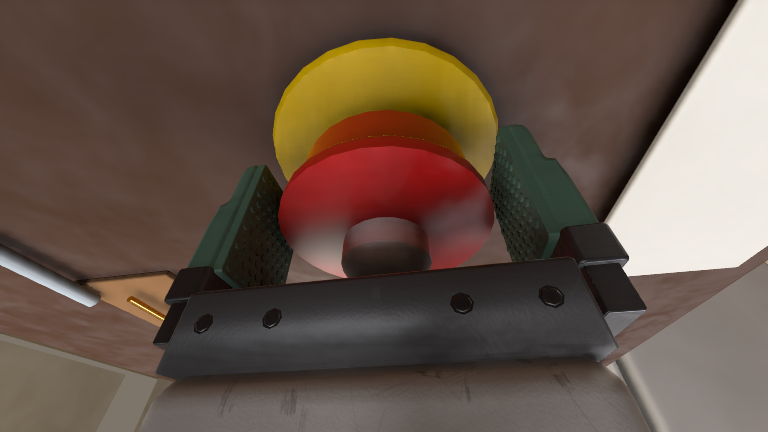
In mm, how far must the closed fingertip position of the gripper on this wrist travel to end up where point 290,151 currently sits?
51

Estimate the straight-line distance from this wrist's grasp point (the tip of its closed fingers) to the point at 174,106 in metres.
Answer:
0.108

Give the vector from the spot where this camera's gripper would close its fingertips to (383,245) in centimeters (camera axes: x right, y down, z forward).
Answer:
(0.0, 2.6, -3.5)

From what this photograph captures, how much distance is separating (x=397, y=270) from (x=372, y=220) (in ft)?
0.065

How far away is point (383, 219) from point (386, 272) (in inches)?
0.73

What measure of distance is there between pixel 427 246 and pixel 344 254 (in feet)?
0.098

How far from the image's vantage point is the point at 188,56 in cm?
12.2

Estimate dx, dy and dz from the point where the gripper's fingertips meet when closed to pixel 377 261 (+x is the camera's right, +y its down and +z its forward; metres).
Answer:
(-0.002, 0.031, -0.035)

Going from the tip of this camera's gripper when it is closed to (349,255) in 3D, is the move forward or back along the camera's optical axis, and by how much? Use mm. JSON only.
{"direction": "back", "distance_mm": 29}

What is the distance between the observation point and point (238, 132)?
15.0 cm

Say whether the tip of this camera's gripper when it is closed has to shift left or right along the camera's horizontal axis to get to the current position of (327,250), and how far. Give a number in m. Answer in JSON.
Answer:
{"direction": "left", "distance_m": 0.024}

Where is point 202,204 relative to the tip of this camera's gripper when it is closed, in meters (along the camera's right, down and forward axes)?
(-0.120, 0.008, 0.060)

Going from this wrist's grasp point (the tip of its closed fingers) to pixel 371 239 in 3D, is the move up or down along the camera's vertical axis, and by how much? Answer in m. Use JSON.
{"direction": "down", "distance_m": 0.024}

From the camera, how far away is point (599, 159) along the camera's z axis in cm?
16.3

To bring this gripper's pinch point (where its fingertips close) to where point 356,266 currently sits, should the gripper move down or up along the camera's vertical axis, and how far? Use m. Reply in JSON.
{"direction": "down", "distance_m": 0.033}

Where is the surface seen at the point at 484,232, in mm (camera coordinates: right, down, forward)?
(41, 7, 118)

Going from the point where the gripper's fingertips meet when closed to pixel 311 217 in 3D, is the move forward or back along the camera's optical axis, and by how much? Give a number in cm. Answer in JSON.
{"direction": "back", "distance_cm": 2.3}

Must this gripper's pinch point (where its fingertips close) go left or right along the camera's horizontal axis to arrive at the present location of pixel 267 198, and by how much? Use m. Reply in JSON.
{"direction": "left", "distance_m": 0.049}

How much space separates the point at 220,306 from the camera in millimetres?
72

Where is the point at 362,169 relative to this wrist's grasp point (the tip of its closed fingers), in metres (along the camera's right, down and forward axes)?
(-0.007, 0.001, -0.039)
